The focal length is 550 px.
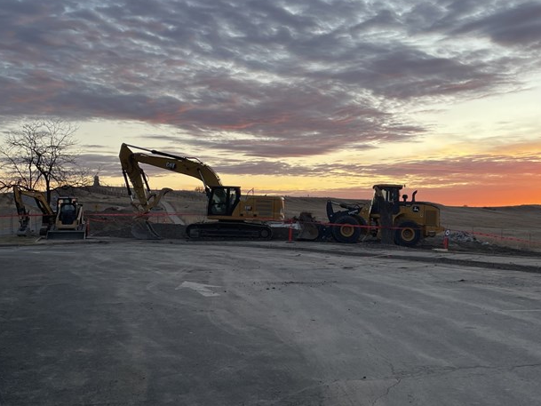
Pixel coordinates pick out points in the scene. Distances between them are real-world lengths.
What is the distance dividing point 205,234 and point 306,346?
23532 mm

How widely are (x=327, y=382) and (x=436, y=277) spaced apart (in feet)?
33.2

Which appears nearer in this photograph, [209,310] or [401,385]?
[401,385]

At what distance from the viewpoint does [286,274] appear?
50.1ft

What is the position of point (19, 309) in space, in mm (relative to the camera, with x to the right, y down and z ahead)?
(-4535, 1924, 9983)

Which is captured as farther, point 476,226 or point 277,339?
point 476,226

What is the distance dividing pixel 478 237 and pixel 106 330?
37.9 m

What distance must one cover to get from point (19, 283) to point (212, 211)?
57.9 ft

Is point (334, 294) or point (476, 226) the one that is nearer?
point (334, 294)

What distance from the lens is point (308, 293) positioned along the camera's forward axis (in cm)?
1208

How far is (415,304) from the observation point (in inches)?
432

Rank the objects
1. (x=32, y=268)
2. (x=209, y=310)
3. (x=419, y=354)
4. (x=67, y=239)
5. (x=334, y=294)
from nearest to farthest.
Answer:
(x=419, y=354) → (x=209, y=310) → (x=334, y=294) → (x=32, y=268) → (x=67, y=239)

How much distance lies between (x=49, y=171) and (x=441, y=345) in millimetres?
38233

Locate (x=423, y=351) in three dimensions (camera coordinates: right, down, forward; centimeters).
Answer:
(204, 198, 735)

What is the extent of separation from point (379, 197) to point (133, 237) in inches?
554

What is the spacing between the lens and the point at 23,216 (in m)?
30.0

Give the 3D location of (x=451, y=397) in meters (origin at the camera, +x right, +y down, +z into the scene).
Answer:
(1.84, 1.98, 5.59)

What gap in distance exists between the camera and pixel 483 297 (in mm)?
11901

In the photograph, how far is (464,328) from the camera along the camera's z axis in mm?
8779

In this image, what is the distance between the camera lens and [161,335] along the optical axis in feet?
26.7

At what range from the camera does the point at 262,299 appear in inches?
440

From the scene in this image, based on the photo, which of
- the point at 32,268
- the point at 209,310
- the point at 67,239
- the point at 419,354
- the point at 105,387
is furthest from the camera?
the point at 67,239

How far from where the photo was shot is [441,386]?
5941 millimetres
